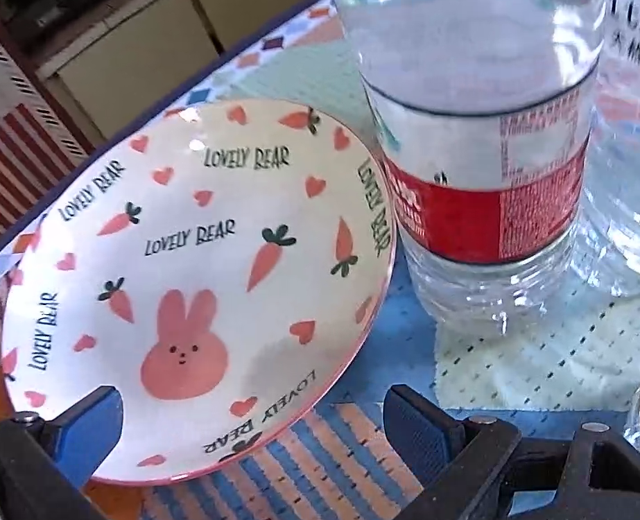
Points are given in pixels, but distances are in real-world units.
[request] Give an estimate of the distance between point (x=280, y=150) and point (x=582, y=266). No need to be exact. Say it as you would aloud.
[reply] One hundred fifty-two millimetres.
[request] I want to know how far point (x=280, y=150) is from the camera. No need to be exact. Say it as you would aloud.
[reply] Two hundred fifty-six millimetres.
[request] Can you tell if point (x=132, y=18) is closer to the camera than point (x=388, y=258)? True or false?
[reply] False.
